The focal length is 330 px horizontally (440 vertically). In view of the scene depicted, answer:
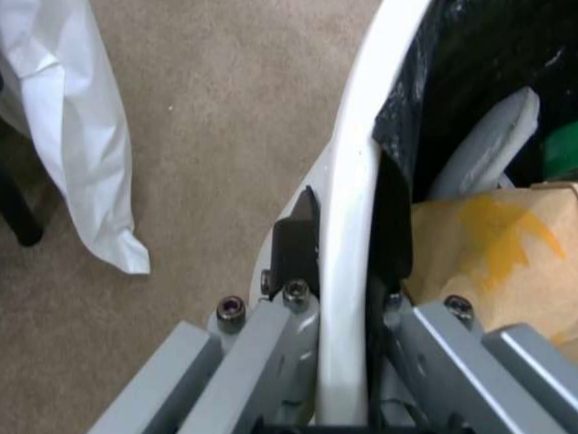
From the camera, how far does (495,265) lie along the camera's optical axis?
142 millimetres

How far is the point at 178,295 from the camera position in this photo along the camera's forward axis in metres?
0.434

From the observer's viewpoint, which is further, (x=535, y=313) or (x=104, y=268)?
(x=104, y=268)

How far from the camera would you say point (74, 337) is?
38.5 centimetres

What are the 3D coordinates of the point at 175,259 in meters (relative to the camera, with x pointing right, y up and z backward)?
(-0.156, -0.044, -0.450)

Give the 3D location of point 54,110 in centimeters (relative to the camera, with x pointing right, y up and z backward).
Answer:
(-21.5, 7.3, -29.6)

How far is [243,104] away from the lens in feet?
1.907

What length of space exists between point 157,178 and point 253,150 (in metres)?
0.155

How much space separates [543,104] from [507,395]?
6.35 inches

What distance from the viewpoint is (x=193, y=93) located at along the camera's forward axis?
22.08 inches

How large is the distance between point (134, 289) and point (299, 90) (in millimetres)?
403

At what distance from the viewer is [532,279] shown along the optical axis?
13.3cm

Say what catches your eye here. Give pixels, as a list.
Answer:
- white bin wall (344, 194)

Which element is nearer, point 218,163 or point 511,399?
point 511,399

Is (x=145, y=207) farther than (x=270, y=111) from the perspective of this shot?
No

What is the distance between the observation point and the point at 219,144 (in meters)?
0.536

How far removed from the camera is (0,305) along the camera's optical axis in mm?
377

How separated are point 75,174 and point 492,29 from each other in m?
0.359
